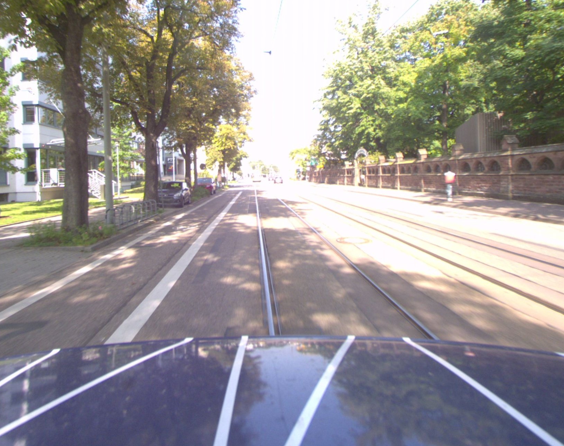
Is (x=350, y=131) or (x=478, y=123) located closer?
(x=478, y=123)

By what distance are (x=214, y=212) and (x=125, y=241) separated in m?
6.28

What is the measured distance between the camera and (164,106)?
13.5 m

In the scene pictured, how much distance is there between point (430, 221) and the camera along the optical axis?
10771mm

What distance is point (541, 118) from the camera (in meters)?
15.5

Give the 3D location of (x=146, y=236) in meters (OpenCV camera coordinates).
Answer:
(-4.18, 0.40, 9.33)

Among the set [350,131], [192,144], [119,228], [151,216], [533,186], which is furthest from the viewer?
[350,131]

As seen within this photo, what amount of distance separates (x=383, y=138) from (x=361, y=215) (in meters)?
23.9

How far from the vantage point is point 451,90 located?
1309 inches

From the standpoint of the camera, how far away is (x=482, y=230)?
9172mm

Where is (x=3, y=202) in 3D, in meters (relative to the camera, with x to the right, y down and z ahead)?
(-18.90, -1.29, 19.28)

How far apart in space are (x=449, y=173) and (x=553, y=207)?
4038 millimetres

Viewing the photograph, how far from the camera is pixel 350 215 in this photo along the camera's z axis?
12.3m

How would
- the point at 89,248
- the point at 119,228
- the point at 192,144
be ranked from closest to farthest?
the point at 89,248 → the point at 119,228 → the point at 192,144

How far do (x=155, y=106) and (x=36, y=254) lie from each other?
9382mm

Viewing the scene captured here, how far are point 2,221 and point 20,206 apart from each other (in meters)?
8.30

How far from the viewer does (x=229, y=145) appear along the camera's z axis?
39200 mm

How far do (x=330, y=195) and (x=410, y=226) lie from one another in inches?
550

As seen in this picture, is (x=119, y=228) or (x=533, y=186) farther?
(x=533, y=186)

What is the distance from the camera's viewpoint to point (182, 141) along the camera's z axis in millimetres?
18823

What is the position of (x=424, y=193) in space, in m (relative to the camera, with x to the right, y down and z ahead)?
(8.95, -2.03, 21.26)

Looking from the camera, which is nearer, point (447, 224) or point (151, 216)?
point (447, 224)

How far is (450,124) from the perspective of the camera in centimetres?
2803
